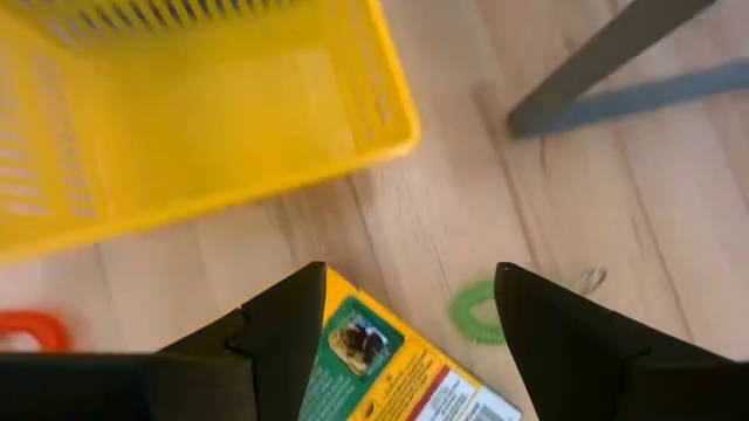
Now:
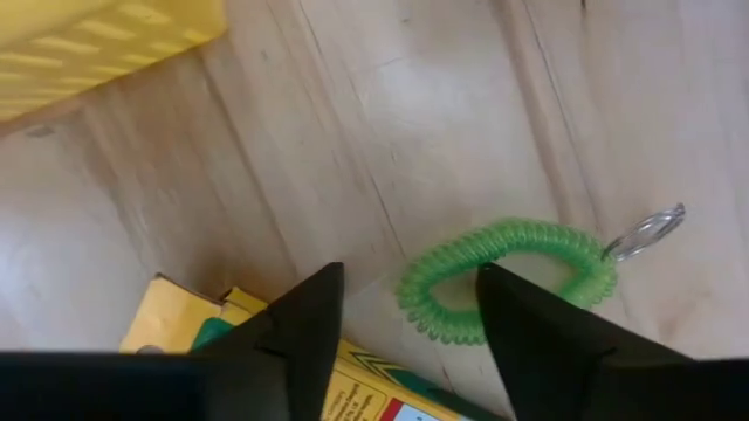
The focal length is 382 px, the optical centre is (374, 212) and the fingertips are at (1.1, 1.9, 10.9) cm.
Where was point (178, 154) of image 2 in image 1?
[328, 222]
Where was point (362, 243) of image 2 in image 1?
[426, 282]
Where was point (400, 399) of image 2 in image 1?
[449, 366]
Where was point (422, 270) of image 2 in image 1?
[461, 297]
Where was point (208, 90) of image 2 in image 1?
[350, 192]
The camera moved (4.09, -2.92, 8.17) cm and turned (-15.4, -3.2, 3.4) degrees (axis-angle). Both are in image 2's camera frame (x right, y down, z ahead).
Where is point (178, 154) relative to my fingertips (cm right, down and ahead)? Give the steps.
Same point in image 1: (328, 222)
Lens distortion: small
With the camera's turn undone = (328, 222) rotated by (15.4, 3.2, -3.4) degrees = (346, 120)
Shift in x = 346 - 178 = 168 px
Pixels from centre = 346 - 374 = -28 px
Depth = (focal length * move right - pixels from centre * move ahead) / shift = (382 * 4.09 - (-28) * 8.17) / 168 = (1562.38 - (-228.76)) / 168 = 1791.14 / 168 = 10.7 cm
Right of the camera = (x - centre x) * depth / focal length = (178 - 374) * 10.7 / 382 = -5.5 cm
Down from the camera = (y - centre y) * depth / focal length = (154 - 212) * 10.7 / 382 = -1.6 cm
From the fingertips = (right, down, depth) - fingertips = (-5.5, -1.6, 10.7) - (1.1, 1.9, 10.9) = (-6.6, -3.5, -0.2) cm
If I closed now, would that point be between the fingertips? no
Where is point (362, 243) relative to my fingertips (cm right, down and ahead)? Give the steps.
Same point in image 1: (426, 282)
Lens distortion: small
With the camera's turn undone = (426, 282) rotated by (15.4, 3.2, -3.4) degrees = (448, 175)
Shift in x = 448 - 362 = 86 px
Pixels from centre = 448 - 374 = 74 px
Depth = (focal length * move right - pixels from centre * move ahead) / shift = (382 * 4.09 - 74 * 8.17) / 86 = (1562.38 - 604.58) / 86 = 957.8 / 86 = 11.1 cm
Right of the camera = (x - centre x) * depth / focal length = (362 - 374) * 11.1 / 382 = -0.3 cm
Down from the camera = (y - centre y) * depth / focal length = (243 - 212) * 11.1 / 382 = 0.9 cm
From the fingertips = (right, down, depth) - fingertips = (-0.3, 0.9, 11.1) - (1.1, 1.9, 10.9) = (-1.4, -1.0, 0.2) cm
If I closed now, would that point be between the fingertips? yes
